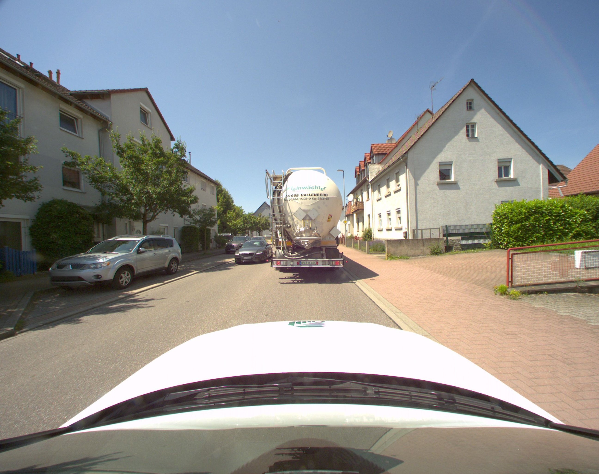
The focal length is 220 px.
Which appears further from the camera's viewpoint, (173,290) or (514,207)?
(514,207)

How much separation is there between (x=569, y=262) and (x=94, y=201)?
19150mm

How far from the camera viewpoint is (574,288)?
15.5 feet

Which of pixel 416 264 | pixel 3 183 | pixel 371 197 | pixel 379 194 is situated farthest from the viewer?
pixel 371 197

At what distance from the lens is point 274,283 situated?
284 inches

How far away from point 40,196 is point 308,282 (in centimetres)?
789

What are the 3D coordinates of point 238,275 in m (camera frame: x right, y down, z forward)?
(-2.60, 1.58, 9.00)

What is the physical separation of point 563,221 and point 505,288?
923 centimetres

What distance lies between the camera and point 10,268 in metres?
7.97

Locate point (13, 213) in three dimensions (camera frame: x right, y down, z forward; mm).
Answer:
(-11687, -858, 9020)

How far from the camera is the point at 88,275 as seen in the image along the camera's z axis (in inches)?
246

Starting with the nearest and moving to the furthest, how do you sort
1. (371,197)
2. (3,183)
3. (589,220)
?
(3,183) < (589,220) < (371,197)

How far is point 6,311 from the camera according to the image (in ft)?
15.6

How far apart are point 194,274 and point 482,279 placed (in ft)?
34.5

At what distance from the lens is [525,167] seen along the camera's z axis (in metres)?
15.0

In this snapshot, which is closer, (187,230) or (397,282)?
(397,282)

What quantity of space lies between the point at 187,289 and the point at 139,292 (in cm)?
141

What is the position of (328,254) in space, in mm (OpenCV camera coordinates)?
(812, 631, 7418)

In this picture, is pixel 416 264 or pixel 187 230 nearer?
pixel 416 264

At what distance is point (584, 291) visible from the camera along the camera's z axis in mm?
4685

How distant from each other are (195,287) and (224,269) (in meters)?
4.28

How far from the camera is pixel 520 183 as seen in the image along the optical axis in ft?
49.5

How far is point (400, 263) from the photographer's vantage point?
992 cm
